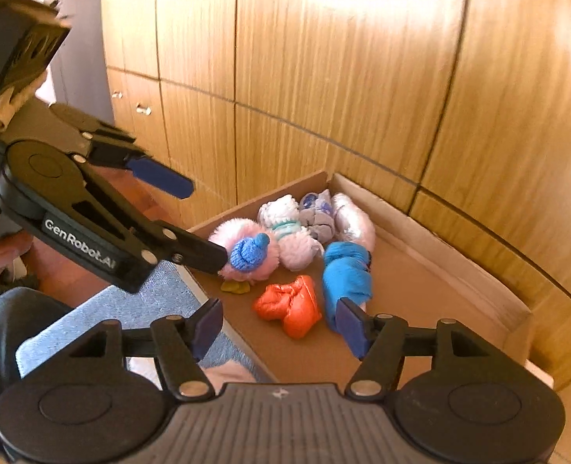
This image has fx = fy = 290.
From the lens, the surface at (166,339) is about 3.0 in away.
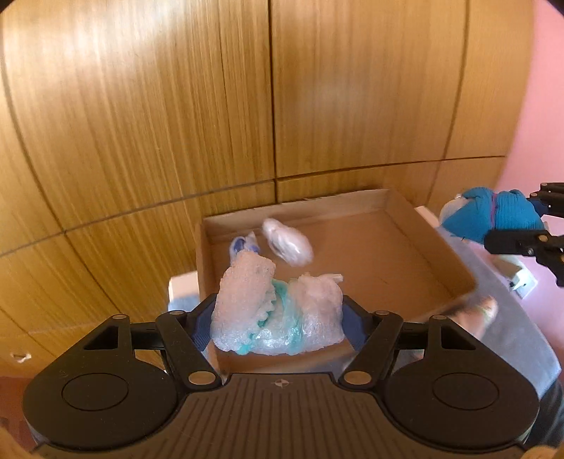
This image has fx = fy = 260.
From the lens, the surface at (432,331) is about 3.0 in away.
